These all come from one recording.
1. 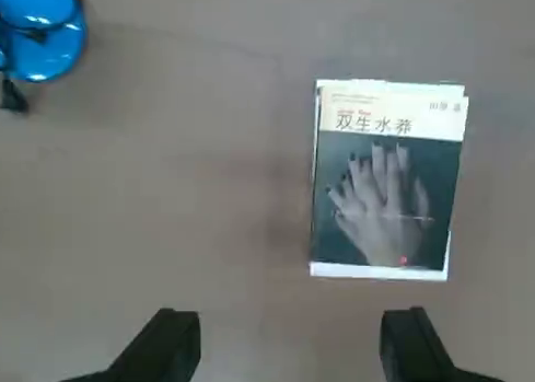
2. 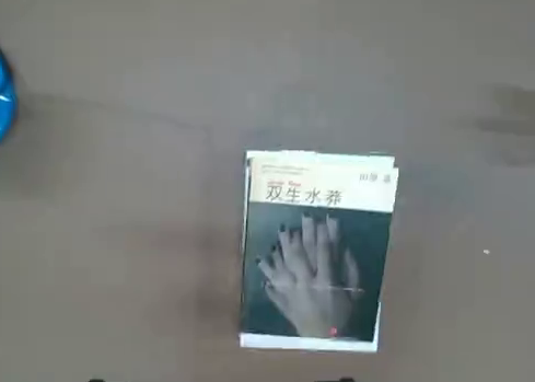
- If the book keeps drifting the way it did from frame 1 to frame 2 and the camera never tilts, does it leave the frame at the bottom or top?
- bottom
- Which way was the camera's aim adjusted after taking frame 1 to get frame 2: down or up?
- up
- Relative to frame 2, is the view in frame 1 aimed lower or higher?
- lower
